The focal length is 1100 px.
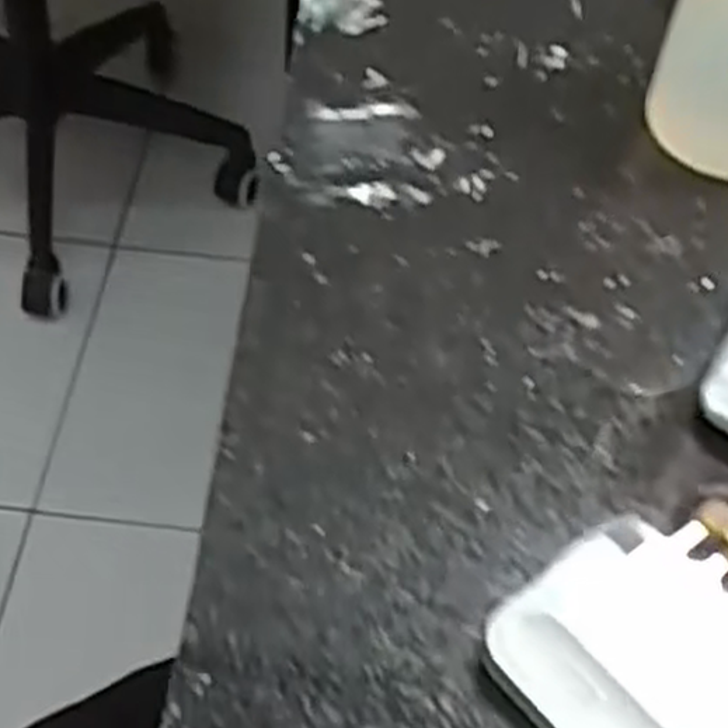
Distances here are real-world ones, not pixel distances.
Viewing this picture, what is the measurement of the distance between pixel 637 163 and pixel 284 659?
184 millimetres

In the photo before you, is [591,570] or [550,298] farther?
[550,298]

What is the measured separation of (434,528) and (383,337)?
53 millimetres

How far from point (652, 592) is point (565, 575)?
0.060ft

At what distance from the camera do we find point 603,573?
223 mm

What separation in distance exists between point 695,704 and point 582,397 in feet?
0.259

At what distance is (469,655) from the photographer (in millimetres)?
213

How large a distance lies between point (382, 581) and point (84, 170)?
4.282 feet

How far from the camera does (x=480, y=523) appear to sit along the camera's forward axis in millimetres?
234

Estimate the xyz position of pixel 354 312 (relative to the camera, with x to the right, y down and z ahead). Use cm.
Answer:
(-0.3, -1.2, 27.0)

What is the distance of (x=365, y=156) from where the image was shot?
1.017ft

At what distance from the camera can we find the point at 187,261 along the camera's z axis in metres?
1.397

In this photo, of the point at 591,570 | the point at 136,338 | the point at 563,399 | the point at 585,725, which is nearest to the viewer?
the point at 585,725

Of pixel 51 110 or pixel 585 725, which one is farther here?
pixel 51 110

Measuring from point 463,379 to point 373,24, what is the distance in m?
0.145

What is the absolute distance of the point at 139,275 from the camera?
55.26 inches

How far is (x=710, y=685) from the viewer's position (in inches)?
8.24

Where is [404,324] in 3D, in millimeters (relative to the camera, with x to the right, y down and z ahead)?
(10, -9, 267)

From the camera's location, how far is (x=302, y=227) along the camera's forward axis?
29.3cm

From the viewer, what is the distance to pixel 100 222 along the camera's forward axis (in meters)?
1.439

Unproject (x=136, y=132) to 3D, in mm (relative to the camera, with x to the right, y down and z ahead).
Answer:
(-286, -287, 1408)

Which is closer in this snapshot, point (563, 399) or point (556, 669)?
point (556, 669)

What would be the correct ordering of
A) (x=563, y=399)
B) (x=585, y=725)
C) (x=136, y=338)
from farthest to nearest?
(x=136, y=338), (x=563, y=399), (x=585, y=725)
